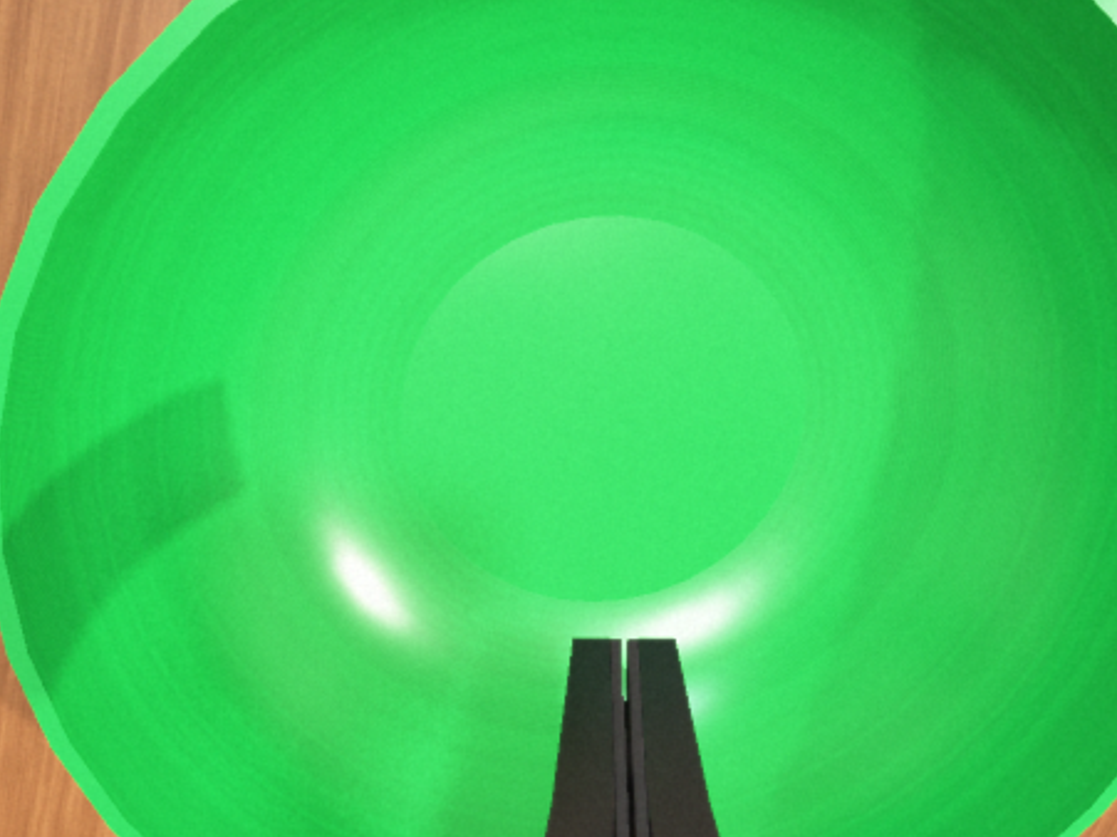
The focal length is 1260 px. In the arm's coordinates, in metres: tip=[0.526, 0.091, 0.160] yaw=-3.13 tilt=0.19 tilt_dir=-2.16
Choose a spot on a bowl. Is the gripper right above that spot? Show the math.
Bowl: pixel (627, 404)
Going straight down, the gripper lands at: (551, 429)
Gap right in the picture ≈ 0.015 m
Gap up in the picture ≈ 0.005 m
Picture right, in the arm's axes = (cos(yaw), sin(yaw)) = (cos(-3.13), sin(-3.13)) = (-1.000, -0.012)
Picture up, in the arm's axes = (-sin(yaw), cos(yaw)) = (0.012, -1.000)
Move = gap right * picture right + gap up * picture up = 0.015 * (-1.000, -0.012) + 0.005 * (0.012, -1.000) = (-0.015, -0.005) m
Goal = tip + move = (0.526, 0.091) + (-0.015, -0.005) = (0.511, 0.086) m
Distance to move = sqrt((-0.015)^2 + (-0.005)^2) = 0.016 m
Lined up (within 0.02 m)? 0.016 < 0.02, so yes
